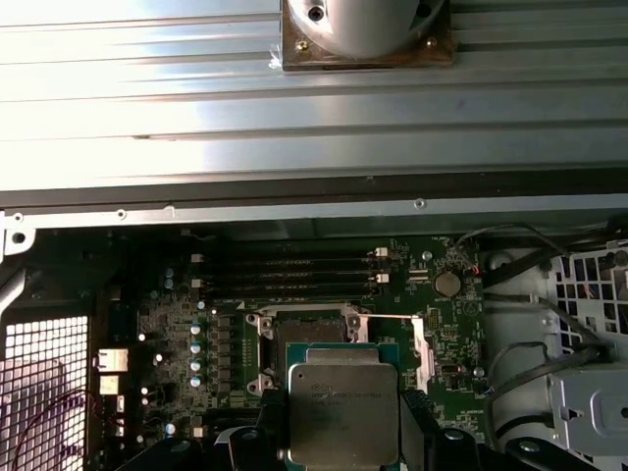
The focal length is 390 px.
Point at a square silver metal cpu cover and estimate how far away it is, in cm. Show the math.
Location: (343, 394)
Edge pixels: (289, 408), (397, 408)
Size in the image = 397 - 289 = 108 px
Real size ~ 4.0 cm
Depth = focal length * real size / size in the image = 390 * 4.0 / 108 = 14.4 cm
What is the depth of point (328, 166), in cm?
35.0
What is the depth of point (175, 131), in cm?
36.0
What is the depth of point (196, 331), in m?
0.312
